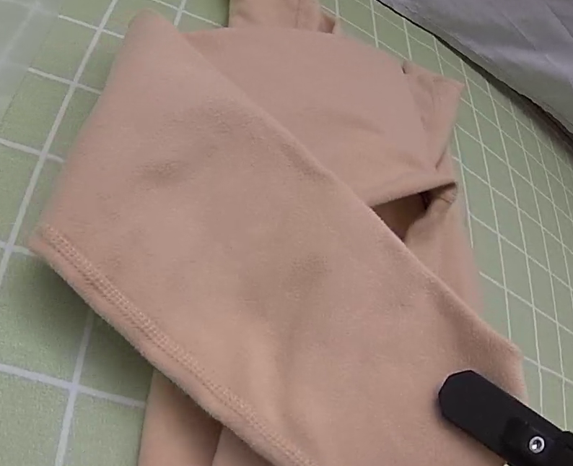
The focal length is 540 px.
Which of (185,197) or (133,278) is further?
(185,197)

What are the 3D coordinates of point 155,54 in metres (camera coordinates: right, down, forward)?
(-0.055, -0.082, 0.229)

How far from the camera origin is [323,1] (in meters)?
0.450

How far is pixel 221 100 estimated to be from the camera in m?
0.220

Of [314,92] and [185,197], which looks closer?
[185,197]

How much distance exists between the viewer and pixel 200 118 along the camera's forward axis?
0.710 ft

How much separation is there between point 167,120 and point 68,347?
100mm

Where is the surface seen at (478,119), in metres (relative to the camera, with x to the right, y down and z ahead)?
(0.199, -0.125, 0.531)

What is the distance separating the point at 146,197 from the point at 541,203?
47.4 cm

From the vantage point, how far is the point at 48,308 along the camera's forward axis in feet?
0.660

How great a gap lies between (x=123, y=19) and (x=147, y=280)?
0.199 meters

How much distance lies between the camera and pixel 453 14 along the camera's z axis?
0.465m

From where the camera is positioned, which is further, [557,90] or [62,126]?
[557,90]

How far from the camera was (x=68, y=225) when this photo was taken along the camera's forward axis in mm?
188

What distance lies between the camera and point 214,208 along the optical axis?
21.3 cm

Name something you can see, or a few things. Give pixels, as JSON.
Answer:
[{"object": "garment", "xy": [269, 246]}]

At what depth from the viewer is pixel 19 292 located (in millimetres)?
198

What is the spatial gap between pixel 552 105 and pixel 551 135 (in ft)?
0.582
